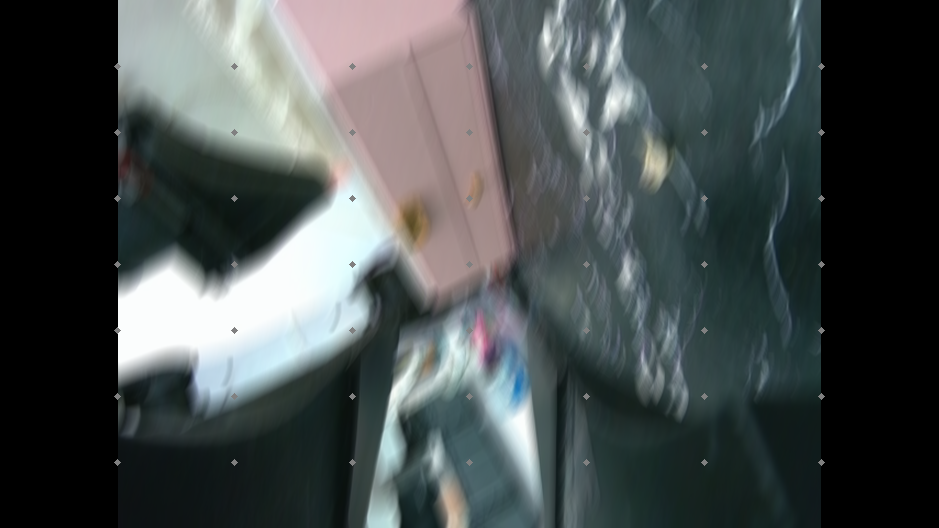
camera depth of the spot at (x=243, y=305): 0.81 meters.
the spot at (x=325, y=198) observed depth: 0.34 meters.
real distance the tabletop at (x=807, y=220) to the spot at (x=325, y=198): 0.30 meters.
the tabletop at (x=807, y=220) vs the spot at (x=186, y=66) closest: The tabletop at (x=807, y=220).
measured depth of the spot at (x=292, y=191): 0.32 meters.
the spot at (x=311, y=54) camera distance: 0.22 meters.
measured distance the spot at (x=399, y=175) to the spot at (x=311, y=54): 0.08 meters.
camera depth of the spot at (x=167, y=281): 0.74 meters.
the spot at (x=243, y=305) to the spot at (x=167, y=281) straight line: 0.12 meters.
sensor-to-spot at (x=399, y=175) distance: 0.27 meters.
